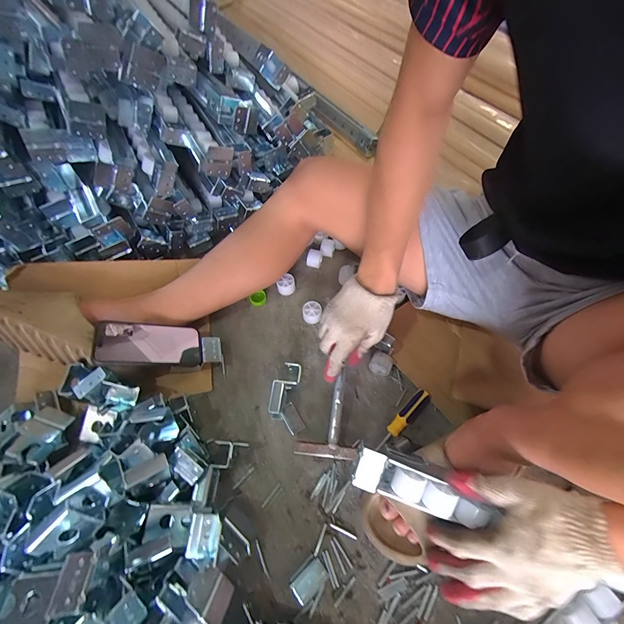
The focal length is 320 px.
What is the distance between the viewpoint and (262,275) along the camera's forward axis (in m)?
0.561

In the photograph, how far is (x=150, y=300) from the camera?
0.528 meters

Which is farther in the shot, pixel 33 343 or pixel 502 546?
pixel 33 343

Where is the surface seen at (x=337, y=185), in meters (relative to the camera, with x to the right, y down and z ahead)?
(0.042, -0.205, 0.514)

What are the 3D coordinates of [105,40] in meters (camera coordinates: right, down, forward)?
(-0.284, -0.374, 0.437)

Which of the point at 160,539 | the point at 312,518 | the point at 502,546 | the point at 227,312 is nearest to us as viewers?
the point at 502,546

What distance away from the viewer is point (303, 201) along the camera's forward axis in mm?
527

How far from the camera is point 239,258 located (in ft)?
1.717

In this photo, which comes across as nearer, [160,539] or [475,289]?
[160,539]

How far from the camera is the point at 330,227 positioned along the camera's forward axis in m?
0.542

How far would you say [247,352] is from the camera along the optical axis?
1.824ft

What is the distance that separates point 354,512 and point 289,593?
12.1cm

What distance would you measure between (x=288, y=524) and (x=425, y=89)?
557 millimetres

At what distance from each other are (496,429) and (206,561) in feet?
1.208

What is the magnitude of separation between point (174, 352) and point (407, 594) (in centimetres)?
45.3

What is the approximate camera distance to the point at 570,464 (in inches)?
10.28

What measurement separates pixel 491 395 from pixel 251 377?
376mm

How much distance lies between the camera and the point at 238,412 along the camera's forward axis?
1.648ft

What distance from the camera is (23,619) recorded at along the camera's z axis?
0.287 metres

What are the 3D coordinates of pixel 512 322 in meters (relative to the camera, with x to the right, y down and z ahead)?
(0.263, 0.014, 0.416)

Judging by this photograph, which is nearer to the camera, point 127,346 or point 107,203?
point 127,346

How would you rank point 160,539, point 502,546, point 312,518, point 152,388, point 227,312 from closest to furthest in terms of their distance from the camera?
1. point 502,546
2. point 160,539
3. point 312,518
4. point 152,388
5. point 227,312

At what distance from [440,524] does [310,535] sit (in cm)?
17.5
